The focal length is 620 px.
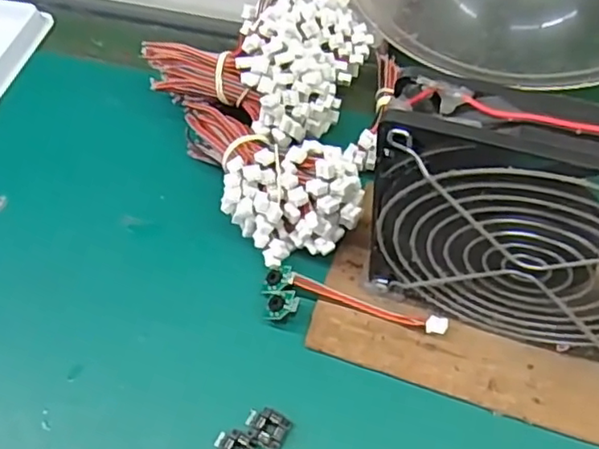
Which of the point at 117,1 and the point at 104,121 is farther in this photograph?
the point at 117,1

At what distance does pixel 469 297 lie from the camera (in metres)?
0.266

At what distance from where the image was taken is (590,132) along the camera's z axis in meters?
0.187

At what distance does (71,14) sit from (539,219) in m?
0.349

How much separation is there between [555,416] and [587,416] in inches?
0.51

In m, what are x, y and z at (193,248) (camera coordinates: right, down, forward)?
(-0.056, 0.013, 0.324)

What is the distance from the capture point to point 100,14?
42.2 cm

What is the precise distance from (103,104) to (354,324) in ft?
0.682

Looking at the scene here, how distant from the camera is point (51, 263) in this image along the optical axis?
322 mm

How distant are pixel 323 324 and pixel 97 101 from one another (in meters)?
0.201

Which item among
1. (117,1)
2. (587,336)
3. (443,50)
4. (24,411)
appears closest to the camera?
(587,336)

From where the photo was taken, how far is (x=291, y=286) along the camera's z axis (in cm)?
29.2

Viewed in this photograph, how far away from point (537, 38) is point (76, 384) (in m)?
0.298

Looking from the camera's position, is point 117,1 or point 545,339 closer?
point 545,339

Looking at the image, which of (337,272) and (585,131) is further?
(337,272)

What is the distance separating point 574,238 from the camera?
211 millimetres

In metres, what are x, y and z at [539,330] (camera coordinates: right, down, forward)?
(0.102, 0.045, 0.266)

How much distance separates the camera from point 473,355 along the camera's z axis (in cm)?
27.8

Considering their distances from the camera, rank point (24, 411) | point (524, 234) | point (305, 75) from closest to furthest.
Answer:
point (524, 234)
point (24, 411)
point (305, 75)

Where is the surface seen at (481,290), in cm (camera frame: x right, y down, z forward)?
(7.5, 2.7, 25.7)

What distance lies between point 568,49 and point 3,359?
0.331 m

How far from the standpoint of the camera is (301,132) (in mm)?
324

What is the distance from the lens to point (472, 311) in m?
0.273
